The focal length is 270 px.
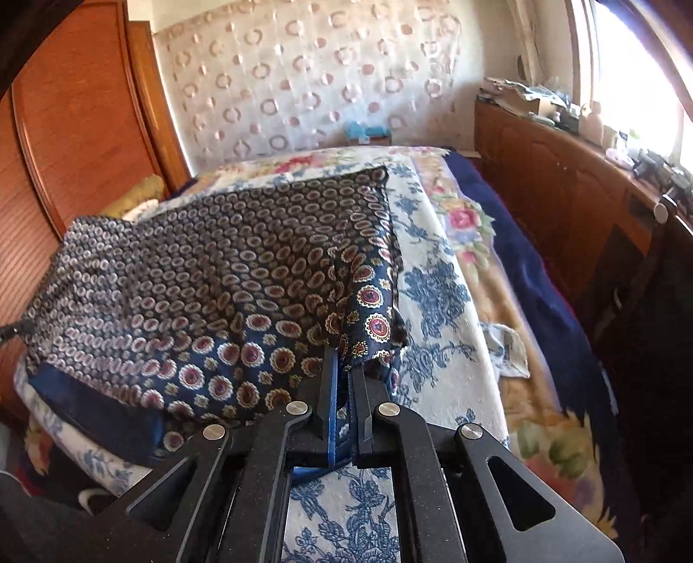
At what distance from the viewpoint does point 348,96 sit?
161.4 cm

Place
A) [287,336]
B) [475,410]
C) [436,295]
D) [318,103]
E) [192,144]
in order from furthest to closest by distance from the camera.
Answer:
[192,144], [318,103], [436,295], [287,336], [475,410]

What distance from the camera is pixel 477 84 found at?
4.530ft

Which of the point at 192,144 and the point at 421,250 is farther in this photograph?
the point at 192,144

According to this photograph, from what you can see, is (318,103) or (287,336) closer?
(287,336)

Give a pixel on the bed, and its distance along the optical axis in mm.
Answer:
(438,277), 200 mm

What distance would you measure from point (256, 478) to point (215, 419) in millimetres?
102

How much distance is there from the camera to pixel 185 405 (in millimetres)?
133

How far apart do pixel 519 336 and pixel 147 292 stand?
56.4 cm

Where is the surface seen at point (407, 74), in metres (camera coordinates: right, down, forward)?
(0.489, -1.525, 1.420)

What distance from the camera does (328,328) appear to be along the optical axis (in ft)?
0.530

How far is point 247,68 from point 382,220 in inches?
82.99

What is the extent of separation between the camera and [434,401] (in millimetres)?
133

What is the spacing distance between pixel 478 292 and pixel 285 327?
480 millimetres

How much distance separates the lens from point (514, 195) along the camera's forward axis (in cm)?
130.3

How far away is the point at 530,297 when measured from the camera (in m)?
0.464

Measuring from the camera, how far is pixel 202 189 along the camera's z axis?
1.114m

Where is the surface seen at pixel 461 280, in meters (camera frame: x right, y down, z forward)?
(0.094, -0.005, 0.191)
